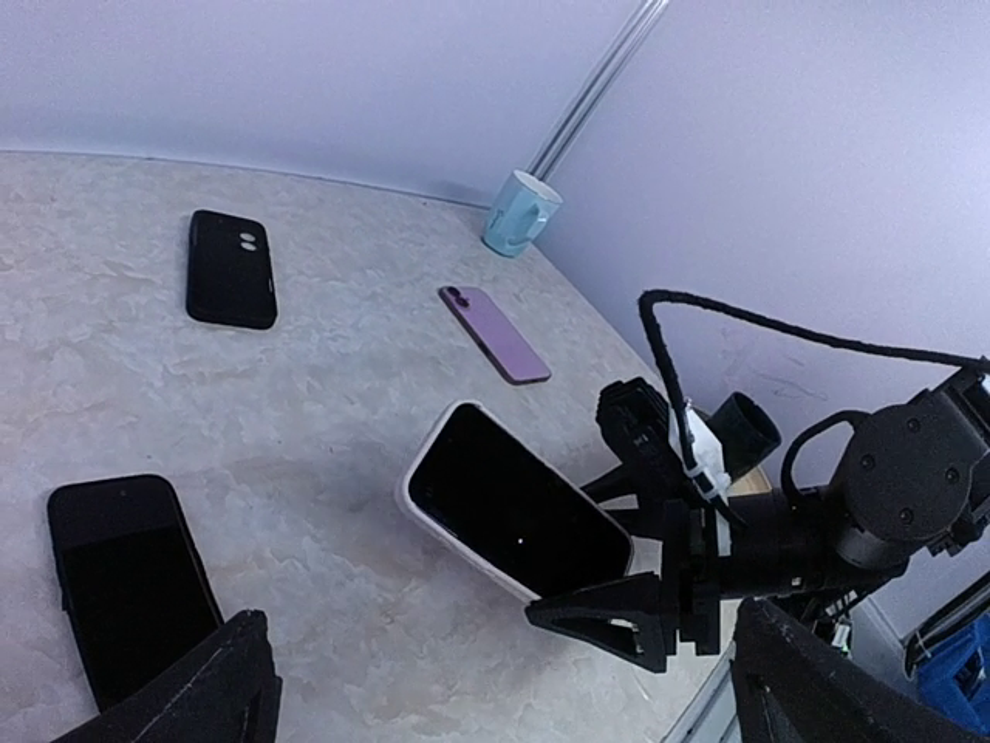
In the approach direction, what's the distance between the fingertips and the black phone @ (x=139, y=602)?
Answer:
The fingertips would draw even with the black phone @ (x=139, y=602) after a forward move of 0.075 m.
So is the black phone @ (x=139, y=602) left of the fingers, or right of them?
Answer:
For alignment with the black phone @ (x=139, y=602), the direction of travel is left.
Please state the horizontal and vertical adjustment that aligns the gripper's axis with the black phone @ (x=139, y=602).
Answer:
The in-plane displacement from the gripper axis to the black phone @ (x=139, y=602) amounts to 0.170 m left and 0.101 m down.
